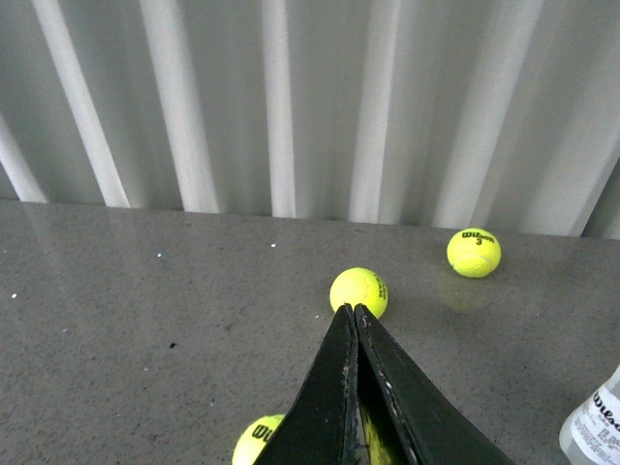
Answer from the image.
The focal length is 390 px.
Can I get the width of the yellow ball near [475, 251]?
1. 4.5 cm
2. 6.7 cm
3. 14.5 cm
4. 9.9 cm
2

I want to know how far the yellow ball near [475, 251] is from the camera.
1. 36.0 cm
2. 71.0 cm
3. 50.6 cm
3

